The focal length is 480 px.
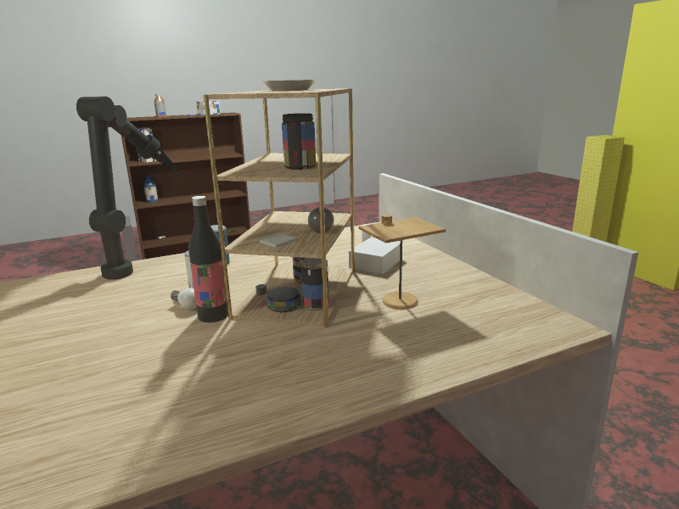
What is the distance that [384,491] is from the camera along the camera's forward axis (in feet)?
4.754

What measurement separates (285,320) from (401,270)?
31.6 cm

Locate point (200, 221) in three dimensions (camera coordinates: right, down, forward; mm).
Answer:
(-318, -75, 1102)

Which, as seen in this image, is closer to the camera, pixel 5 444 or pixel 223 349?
pixel 5 444

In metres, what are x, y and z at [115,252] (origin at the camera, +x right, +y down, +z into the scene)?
(-0.665, -0.006, 1.429)

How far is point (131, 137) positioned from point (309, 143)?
79.9 cm

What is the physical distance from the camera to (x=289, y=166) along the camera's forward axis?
1.112m

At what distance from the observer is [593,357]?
1124 mm

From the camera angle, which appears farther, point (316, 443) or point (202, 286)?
point (202, 286)

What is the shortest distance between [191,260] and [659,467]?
1.551m

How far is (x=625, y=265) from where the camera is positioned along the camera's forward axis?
101.5cm

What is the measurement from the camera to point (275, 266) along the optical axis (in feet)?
4.851

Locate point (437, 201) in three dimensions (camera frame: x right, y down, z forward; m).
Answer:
(0.322, -0.174, 1.577)

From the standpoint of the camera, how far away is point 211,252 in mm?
1112

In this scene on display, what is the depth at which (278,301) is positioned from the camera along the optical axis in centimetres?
117.2

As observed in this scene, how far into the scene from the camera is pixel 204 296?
1.141 metres

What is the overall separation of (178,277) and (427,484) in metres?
0.983

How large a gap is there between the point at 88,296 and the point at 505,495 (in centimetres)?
133.1

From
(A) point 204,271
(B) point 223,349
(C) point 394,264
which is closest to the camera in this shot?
(B) point 223,349

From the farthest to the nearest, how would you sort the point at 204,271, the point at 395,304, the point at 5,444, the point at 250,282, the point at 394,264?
the point at 394,264
the point at 250,282
the point at 395,304
the point at 204,271
the point at 5,444

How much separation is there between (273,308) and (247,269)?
0.342m

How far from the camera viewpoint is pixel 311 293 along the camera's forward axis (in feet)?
3.850
